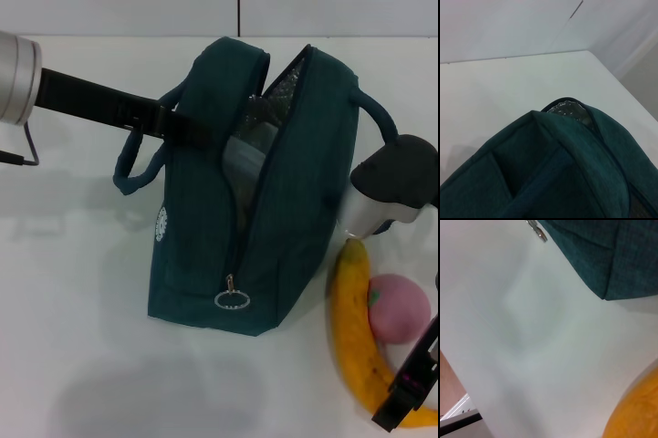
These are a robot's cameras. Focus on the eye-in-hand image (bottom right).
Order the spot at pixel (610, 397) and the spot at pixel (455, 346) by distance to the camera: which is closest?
the spot at pixel (610, 397)

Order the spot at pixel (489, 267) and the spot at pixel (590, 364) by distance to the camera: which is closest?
the spot at pixel (590, 364)

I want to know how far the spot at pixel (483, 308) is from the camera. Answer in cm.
24.4 cm

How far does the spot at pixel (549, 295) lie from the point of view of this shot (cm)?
22.4 cm

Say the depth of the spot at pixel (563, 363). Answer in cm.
21.8 cm

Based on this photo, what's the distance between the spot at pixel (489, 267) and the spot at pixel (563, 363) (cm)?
10.7 cm

